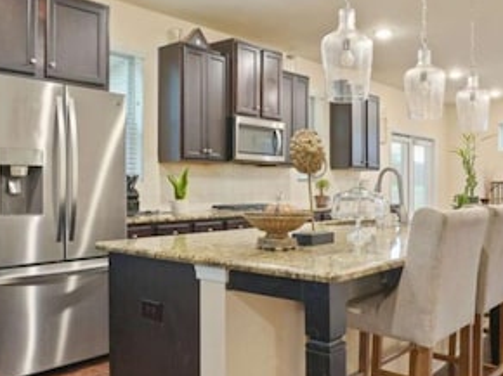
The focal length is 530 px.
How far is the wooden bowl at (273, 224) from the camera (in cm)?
201.0
